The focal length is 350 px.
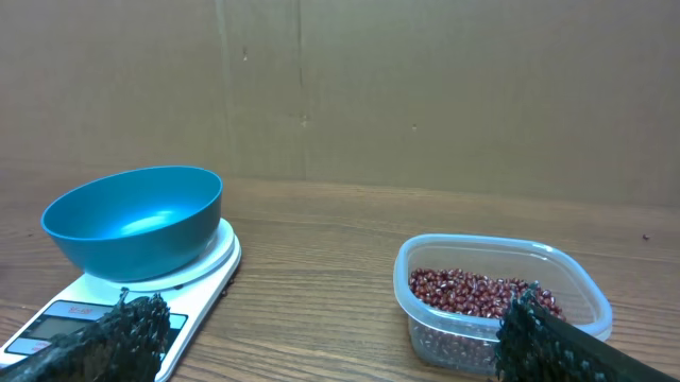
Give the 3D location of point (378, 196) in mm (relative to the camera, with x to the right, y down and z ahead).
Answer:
(71, 13, 588)

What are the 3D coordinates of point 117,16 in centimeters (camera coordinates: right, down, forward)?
(-38.4, -30.3, 59.7)

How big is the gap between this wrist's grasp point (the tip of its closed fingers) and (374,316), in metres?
0.268

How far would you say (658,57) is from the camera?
1.545 ft

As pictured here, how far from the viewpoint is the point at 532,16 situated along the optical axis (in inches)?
18.91

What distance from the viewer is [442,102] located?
0.551 m

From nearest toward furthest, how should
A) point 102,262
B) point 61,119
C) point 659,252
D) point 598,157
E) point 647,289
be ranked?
1. point 102,262
2. point 647,289
3. point 659,252
4. point 598,157
5. point 61,119

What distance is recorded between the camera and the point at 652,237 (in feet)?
1.541

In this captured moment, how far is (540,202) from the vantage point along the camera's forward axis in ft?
1.863

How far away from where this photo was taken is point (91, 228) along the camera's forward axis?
1.239ft

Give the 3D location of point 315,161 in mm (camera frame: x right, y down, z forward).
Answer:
(-40, -51, 635)

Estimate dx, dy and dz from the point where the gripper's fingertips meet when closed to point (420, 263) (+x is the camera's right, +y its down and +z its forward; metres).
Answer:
(0.082, 0.038, 0.244)

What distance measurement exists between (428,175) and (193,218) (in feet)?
1.342

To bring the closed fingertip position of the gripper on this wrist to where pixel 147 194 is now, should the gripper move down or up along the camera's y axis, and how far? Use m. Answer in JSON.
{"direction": "up", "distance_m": 0.028}

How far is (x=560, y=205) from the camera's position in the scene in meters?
0.556

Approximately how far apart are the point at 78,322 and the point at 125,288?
45 millimetres

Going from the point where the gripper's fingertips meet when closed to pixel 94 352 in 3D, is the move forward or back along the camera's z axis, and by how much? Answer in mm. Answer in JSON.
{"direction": "back", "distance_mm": 29}

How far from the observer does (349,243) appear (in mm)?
463

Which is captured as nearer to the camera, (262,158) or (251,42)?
(251,42)

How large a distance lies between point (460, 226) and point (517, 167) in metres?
0.165

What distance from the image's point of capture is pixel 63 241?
289 millimetres

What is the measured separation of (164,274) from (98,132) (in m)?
0.524

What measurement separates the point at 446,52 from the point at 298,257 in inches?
14.73

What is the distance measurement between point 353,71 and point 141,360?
0.535 meters

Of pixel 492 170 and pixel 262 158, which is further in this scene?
pixel 262 158

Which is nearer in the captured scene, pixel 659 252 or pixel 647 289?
pixel 647 289

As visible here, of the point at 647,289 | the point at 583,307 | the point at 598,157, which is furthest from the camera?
the point at 598,157
